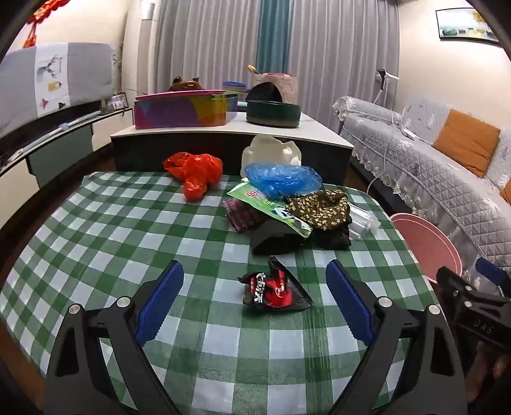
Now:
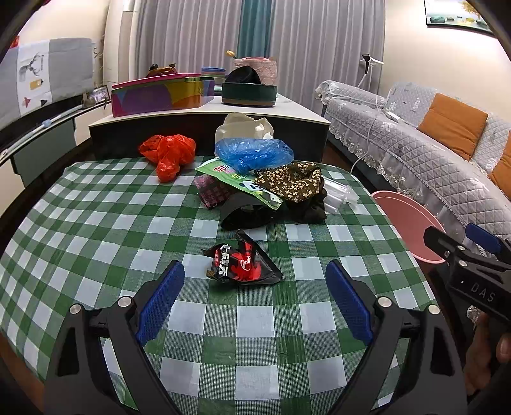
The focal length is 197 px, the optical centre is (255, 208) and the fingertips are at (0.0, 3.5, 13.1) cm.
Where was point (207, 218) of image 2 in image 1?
[238, 243]
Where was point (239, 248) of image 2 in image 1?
[272, 275]
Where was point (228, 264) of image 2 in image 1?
[263, 291]
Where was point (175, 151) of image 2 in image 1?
[203, 170]
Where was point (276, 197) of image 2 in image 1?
[306, 225]
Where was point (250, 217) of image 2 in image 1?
[280, 243]
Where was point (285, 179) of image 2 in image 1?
[314, 207]
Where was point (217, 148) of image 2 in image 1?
[247, 172]
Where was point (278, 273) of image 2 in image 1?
[308, 299]
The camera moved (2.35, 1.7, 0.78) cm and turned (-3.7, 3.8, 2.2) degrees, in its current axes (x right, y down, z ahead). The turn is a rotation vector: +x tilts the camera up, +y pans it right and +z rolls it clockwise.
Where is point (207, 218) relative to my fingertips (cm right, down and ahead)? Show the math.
Same point in image 1: (238, 243)
Lens distortion: small
Corrected for the turn = (238, 243) rotated by (3.7, -3.8, -2.2) degrees = (226, 231)
Disparity in x = 226 - 207 = 19 px
Pixels from centre = 226 - 255 = -29 px
Depth = (focal length × move right - pixels from centre × move ahead) / disparity = (197 × 2.35 - (-29) × 0.78) / 19 = (462.95 - (-22.62)) / 19 = 485.57 / 19 = 25.6 cm
Right of the camera ≈ -6.4 cm
Down from the camera ≈ 1.4 cm
Offset = (right, down, depth) - fingertips = (-6.4, 1.4, 25.6) - (0.0, 3.5, 13.1) = (-6.4, -2.1, 12.5) cm
Between the fingers? no
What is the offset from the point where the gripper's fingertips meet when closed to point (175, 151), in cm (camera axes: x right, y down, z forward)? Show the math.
Same point in image 1: (203, 170)
Lens distortion: too large to triangulate
Estimated depth ≈ 30.9 cm
Right of the camera ≈ -13.8 cm
Down from the camera ≈ -9.8 cm
Offset = (right, down, depth) - fingertips = (-13.8, -9.8, 30.9) - (0.0, 3.5, 13.1) = (-13.8, -13.3, 17.8) cm
Between the fingers? no
